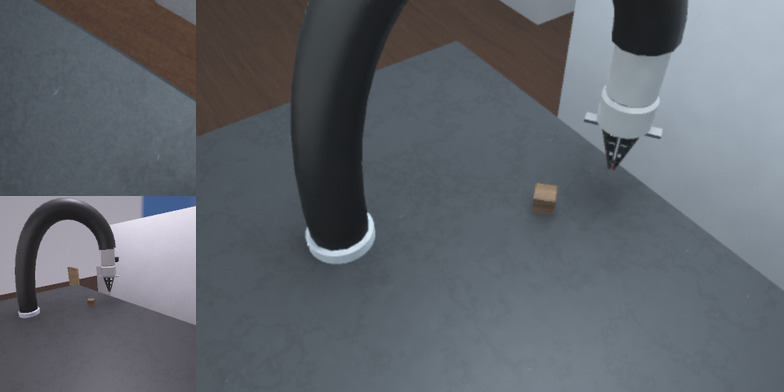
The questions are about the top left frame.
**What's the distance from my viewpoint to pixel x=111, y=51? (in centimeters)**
roughly 20.8 cm

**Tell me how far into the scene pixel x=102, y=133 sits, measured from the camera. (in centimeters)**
roughly 20.3 cm

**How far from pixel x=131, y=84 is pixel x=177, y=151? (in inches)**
roughly 2.3 in

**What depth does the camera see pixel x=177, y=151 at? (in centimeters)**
roughly 18.2 cm

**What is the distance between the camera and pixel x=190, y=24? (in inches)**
roughly 43.3 in

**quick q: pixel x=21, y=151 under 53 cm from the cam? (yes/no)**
yes

